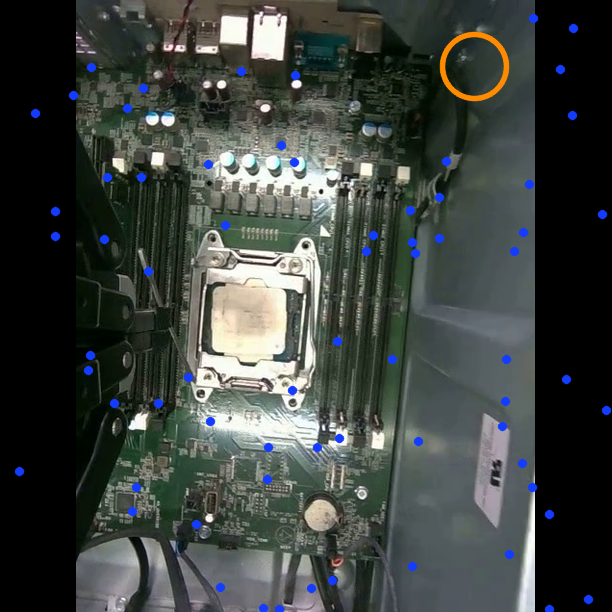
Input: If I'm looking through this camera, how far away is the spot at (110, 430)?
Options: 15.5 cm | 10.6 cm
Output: 10.6 cm
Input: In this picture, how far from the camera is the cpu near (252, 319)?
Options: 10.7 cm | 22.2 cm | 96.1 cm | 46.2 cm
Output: 22.2 cm
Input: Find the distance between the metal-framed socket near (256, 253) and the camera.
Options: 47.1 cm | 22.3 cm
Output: 22.3 cm
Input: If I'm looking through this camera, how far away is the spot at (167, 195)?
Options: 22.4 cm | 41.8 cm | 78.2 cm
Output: 22.4 cm
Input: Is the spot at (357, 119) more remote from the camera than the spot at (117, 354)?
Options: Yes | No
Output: Yes
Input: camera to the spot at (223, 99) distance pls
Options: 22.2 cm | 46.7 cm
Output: 22.2 cm
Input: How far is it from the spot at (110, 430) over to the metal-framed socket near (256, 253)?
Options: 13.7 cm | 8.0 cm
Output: 13.7 cm
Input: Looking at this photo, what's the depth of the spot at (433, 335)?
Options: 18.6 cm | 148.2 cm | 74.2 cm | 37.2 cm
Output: 18.6 cm
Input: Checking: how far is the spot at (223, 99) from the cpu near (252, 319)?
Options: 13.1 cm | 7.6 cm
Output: 13.1 cm
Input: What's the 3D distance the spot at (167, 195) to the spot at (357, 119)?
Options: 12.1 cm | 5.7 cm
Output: 12.1 cm
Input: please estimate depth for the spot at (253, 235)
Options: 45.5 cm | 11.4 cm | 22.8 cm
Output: 22.8 cm
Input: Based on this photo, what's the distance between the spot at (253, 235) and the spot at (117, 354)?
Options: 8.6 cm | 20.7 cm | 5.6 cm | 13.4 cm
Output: 13.4 cm
